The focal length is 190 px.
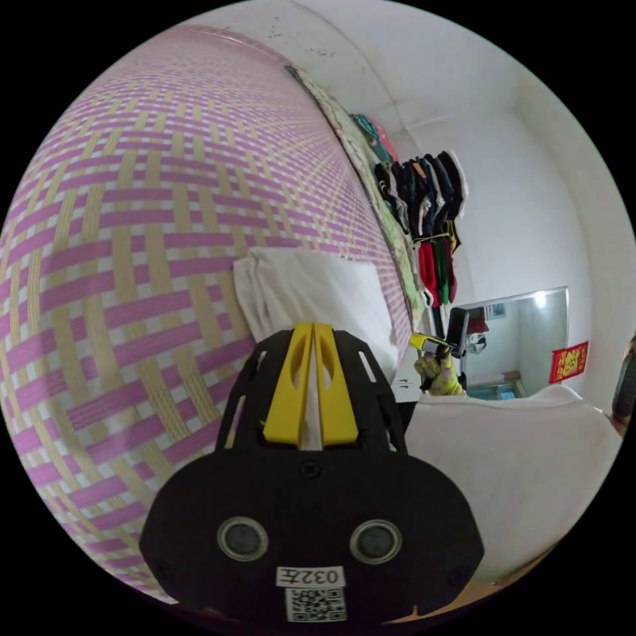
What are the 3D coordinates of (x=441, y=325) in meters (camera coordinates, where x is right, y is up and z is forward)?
(1.241, -0.016, 1.647)

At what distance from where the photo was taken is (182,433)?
9.8 cm

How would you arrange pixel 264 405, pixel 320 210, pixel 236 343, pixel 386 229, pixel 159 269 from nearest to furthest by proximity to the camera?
pixel 264 405 → pixel 159 269 → pixel 236 343 → pixel 320 210 → pixel 386 229

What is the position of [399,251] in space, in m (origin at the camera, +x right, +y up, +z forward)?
(0.342, 0.308, 0.711)

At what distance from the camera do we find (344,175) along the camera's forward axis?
0.509 m

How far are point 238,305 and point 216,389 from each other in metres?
0.075

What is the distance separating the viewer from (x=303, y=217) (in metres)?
0.270

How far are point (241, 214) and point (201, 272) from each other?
0.090 metres

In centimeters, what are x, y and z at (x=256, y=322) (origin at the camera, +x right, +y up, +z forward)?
(-5.8, 0.1, 16.7)

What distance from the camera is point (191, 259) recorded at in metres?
0.128

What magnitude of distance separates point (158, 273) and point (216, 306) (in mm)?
55

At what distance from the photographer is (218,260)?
0.149m

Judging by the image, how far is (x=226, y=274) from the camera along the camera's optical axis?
0.154 metres

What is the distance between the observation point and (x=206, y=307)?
0.135 m

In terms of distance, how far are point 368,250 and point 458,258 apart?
1.782 meters

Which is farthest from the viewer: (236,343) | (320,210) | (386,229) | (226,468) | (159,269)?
(386,229)

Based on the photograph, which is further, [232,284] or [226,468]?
[232,284]

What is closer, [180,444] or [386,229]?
[180,444]

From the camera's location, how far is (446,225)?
3.214 feet

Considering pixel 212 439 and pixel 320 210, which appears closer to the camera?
pixel 212 439

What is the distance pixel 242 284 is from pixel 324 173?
411 millimetres

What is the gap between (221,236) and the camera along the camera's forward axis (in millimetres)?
154

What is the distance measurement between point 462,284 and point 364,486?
222.9cm
